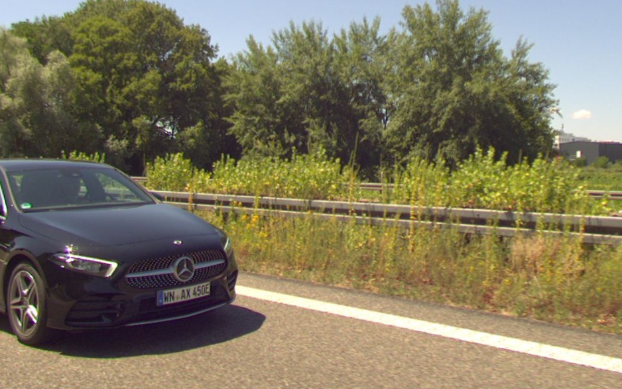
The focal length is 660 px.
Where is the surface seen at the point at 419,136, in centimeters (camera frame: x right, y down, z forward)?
(656, -340, 3952)

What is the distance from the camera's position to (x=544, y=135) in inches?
1542

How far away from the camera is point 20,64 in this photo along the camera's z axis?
7667cm

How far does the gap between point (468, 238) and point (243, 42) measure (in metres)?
42.8

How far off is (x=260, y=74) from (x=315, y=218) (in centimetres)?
3779

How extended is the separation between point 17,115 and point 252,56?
1692 inches

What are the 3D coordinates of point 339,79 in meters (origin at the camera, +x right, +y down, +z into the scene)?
(1.86, -7.22, 42.45)

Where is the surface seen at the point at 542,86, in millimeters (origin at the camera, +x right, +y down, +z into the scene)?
(13933, -6268, 39012)

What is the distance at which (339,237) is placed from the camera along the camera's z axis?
9.09m

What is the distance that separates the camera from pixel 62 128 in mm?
78825

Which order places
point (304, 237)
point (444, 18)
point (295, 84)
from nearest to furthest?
1. point (304, 237)
2. point (444, 18)
3. point (295, 84)

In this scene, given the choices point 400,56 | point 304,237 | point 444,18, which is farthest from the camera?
point 400,56

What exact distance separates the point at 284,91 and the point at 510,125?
1487 cm

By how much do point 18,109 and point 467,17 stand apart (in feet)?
194

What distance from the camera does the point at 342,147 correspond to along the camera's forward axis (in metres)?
42.2

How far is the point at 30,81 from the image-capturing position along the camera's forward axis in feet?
251

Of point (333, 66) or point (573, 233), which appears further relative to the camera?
point (333, 66)

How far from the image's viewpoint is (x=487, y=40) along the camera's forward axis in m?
39.9

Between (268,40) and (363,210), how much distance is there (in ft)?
123

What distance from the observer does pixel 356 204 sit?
9.38 meters

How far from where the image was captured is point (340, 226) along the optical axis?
9.28 m

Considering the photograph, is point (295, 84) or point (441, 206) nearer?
point (441, 206)

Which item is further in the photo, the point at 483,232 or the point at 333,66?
the point at 333,66
